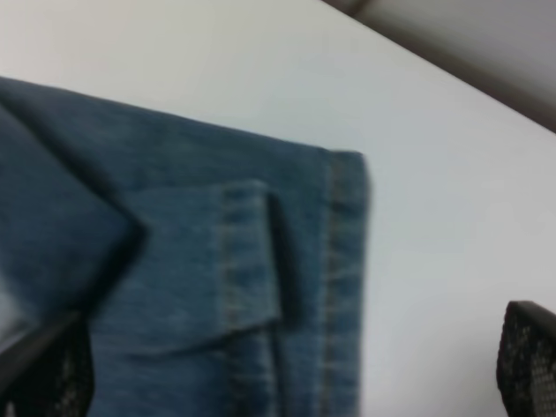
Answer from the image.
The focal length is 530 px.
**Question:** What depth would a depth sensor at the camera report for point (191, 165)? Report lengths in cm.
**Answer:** 20.0

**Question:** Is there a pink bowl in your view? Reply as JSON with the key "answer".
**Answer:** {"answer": "no"}

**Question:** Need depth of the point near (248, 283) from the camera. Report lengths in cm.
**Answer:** 20.0

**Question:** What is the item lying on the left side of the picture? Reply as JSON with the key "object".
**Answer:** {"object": "blue denim garment"}

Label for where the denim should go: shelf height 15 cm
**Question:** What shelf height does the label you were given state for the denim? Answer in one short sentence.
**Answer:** The label states a shelf height of 15 cm.

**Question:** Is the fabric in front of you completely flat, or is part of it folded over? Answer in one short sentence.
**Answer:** Part of the fabric is folded over.

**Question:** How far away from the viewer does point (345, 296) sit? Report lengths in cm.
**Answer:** 21.1

